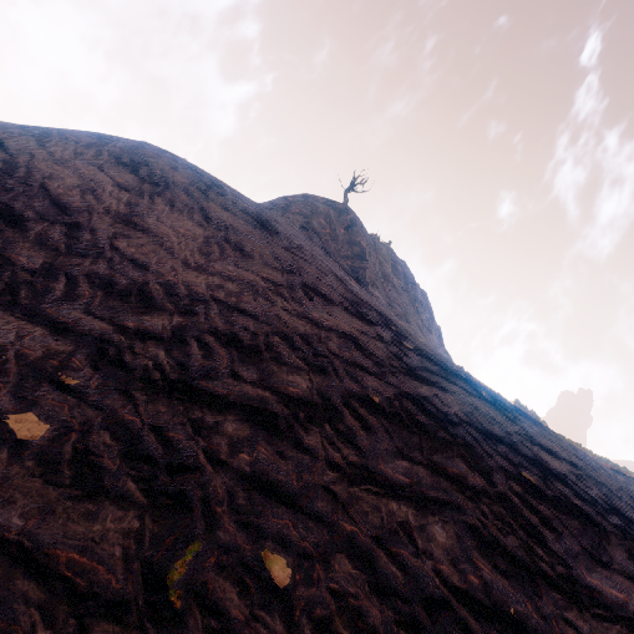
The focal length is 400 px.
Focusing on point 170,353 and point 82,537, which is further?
point 170,353

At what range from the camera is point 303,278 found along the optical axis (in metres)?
12.4

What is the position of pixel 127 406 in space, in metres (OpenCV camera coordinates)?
(-2.49, 1.17, 5.54)

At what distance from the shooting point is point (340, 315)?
1100cm

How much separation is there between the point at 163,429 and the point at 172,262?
6.05 meters

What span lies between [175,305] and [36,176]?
20.9 feet

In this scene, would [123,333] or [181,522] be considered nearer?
[181,522]

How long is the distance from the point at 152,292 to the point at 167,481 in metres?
5.27

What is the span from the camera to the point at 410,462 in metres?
6.31

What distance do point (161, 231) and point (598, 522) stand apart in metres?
12.0

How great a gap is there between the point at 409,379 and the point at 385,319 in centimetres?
412

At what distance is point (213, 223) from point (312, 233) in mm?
12036

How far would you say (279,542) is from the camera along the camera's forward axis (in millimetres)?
4295

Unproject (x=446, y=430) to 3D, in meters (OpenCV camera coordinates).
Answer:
(2.46, 2.12, 7.58)

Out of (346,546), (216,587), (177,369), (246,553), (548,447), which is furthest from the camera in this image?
(548,447)

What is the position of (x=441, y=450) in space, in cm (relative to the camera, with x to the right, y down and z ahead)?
(216, 227, 694)

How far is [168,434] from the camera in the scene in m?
5.29

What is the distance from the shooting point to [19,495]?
3800 mm

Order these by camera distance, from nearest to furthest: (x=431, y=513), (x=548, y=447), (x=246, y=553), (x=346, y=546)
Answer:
1. (x=246, y=553)
2. (x=346, y=546)
3. (x=431, y=513)
4. (x=548, y=447)

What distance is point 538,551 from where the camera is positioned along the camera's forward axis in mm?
5529

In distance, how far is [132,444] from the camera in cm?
493

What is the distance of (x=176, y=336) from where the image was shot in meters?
7.58
